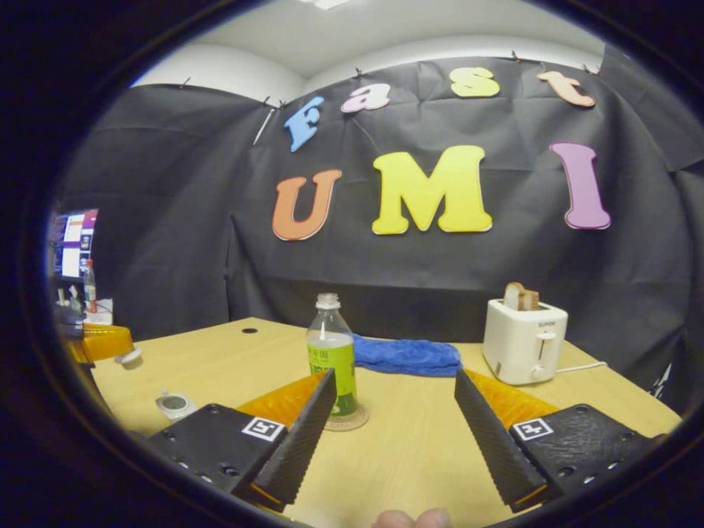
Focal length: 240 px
What is the distance between the camera and the coaster located at (347,419)? A rough figure will do. Around 259 mm.
Which would the camera see as farther away: the point at (243,249) or the point at (380,133)? The point at (243,249) is deeper.
camera to the point at (400,437) distance pls
A rough figure will do. 223 mm from the camera.
between the point at (577,224) and the point at (225,379) which is further from camera The point at (577,224), it's more distant.
In this photo, does the point at (375,218) lie less than 2000 mm from the point the shot was taken from? Write 1 for yes and 0 for no. 1
is the camera less than 2000 mm away from the point at (316,267)
Write 1 for yes and 0 for no. 1
Judging from the image, how far is the coaster located at (347,419) from the point at (316,267)? A rough figure will do. About 628 mm.
